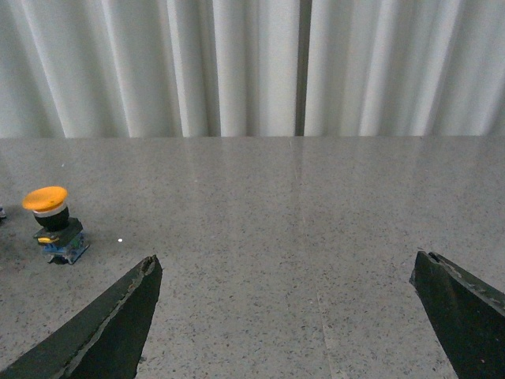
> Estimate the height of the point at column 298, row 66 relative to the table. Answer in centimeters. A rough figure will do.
~13 centimeters
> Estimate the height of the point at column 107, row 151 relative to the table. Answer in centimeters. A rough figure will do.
~0 centimeters
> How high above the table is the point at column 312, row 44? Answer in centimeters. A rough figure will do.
~17 centimeters
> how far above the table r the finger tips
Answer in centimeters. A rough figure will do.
~16 centimeters
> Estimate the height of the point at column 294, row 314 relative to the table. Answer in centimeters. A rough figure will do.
~0 centimeters
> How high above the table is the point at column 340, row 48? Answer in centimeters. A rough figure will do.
~17 centimeters
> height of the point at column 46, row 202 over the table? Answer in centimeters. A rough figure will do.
~7 centimeters
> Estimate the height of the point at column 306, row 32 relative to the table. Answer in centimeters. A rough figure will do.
~19 centimeters
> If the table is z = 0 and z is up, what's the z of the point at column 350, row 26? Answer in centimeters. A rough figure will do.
~20 centimeters
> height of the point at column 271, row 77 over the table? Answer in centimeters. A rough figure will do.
~11 centimeters
